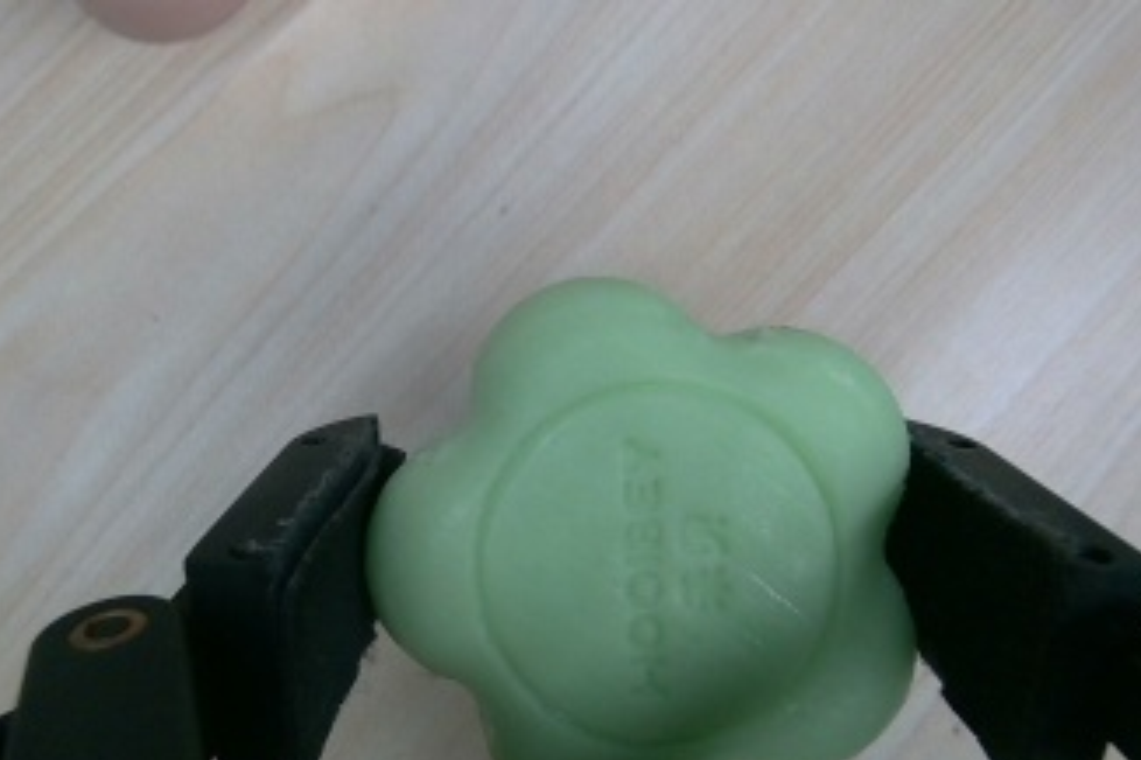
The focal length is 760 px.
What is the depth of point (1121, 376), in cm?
14.4
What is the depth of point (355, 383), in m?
0.15
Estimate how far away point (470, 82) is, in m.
0.15
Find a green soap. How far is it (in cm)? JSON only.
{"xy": [628, 572], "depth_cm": 7.8}
